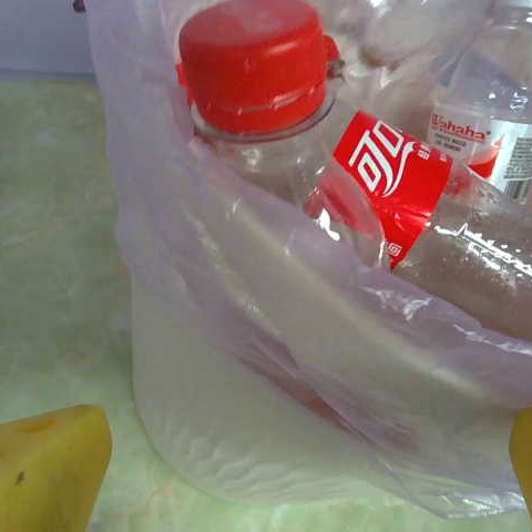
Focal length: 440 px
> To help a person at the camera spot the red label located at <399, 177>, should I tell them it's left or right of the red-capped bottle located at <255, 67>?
Right
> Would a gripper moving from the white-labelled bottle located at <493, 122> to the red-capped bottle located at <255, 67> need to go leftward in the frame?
Yes
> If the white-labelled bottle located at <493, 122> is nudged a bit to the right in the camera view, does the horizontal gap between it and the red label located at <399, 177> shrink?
No
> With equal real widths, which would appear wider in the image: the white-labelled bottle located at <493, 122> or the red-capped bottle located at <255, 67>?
The red-capped bottle
